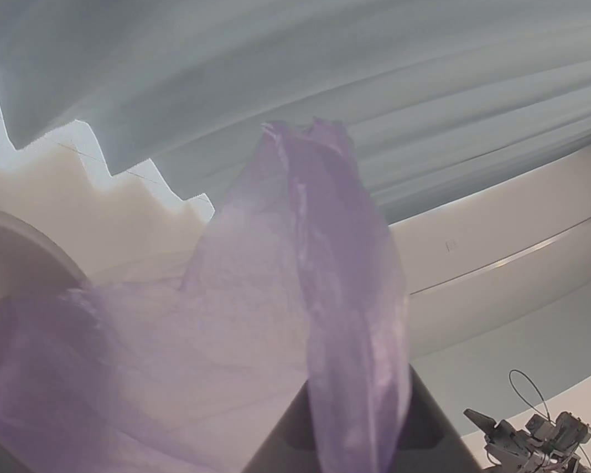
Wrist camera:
The spot at x=432, y=330 lies at roughly 2.08 m from the camera.
Measured from the camera, the spot at x=567, y=200 sits behind the spot at x=155, y=235 by 0.95 m.
The spot at x=432, y=292 is at a depth of 2.08 m.
